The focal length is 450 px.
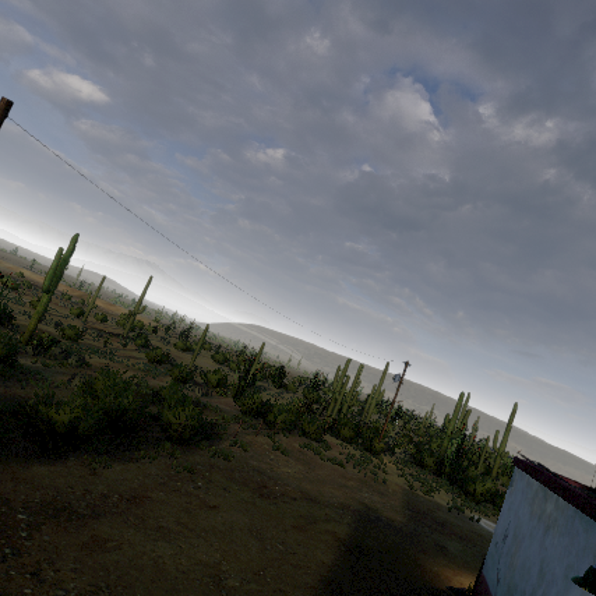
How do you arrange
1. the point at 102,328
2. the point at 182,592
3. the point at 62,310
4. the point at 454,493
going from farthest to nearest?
the point at 62,310
the point at 102,328
the point at 454,493
the point at 182,592

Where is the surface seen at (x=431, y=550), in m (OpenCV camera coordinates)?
(4.97, 9.33, 16.09)

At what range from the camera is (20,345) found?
30.4 metres

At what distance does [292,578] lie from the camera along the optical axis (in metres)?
10.3

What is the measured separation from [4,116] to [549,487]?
1402 cm

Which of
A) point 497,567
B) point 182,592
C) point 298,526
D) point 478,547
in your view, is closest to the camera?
point 182,592

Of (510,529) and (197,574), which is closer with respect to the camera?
(197,574)

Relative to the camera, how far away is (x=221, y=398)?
37.4m

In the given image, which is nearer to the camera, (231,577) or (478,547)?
(231,577)

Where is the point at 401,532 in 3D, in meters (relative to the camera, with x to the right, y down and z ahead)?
(3.99, 8.98, 16.77)

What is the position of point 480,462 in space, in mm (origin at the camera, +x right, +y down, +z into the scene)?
(21500, 19424, 50856)

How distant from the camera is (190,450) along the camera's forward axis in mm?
18303

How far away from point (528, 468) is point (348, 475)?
1469 cm

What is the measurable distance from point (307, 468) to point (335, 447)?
10286 millimetres

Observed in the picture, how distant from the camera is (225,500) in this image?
1358cm

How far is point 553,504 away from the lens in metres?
9.25

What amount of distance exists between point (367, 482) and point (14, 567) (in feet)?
67.1

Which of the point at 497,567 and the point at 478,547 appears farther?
the point at 478,547

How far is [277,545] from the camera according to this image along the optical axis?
1151 centimetres

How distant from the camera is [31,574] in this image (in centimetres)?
747

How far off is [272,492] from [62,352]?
20227 millimetres

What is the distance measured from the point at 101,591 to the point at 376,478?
20742mm

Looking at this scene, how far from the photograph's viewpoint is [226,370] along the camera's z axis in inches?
2795
